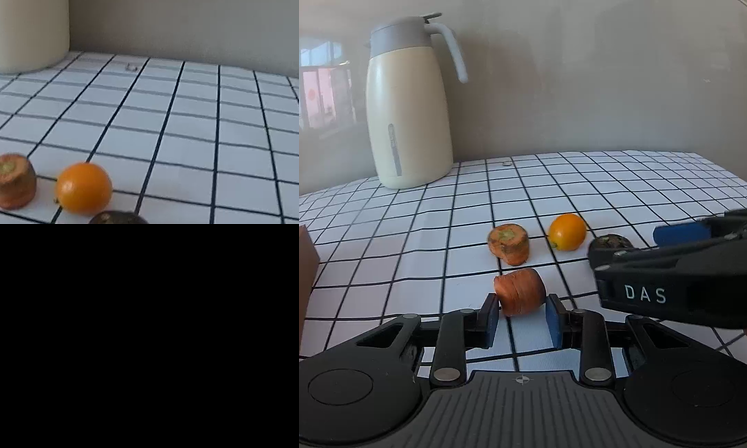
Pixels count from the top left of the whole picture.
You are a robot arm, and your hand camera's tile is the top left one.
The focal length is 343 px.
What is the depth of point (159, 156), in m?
0.269
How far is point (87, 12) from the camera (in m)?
0.458
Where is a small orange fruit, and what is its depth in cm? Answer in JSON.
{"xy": [84, 187], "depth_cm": 19.7}
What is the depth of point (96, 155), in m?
0.266
